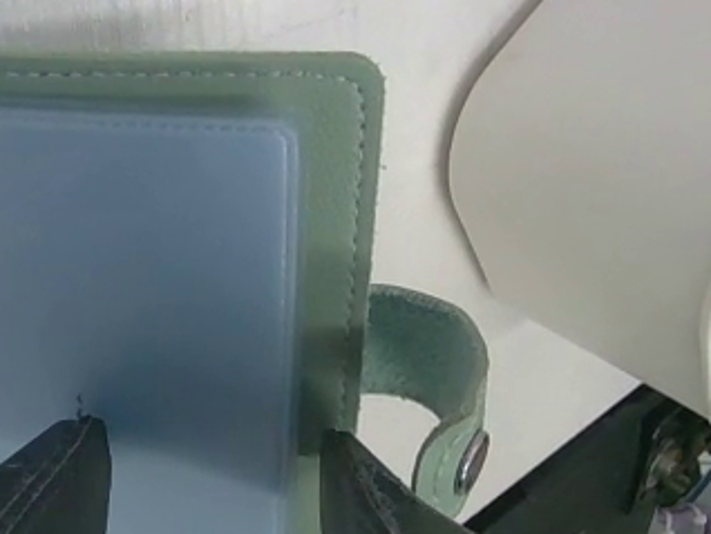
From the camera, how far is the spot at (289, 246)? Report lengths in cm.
12.5 centimeters

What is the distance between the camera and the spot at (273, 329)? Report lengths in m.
0.131 meters

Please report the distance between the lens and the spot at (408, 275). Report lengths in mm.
249 millimeters

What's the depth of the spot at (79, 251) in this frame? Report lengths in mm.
126 millimeters

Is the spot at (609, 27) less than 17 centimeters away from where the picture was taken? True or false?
False

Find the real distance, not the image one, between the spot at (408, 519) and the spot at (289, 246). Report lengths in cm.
4.4 centimeters

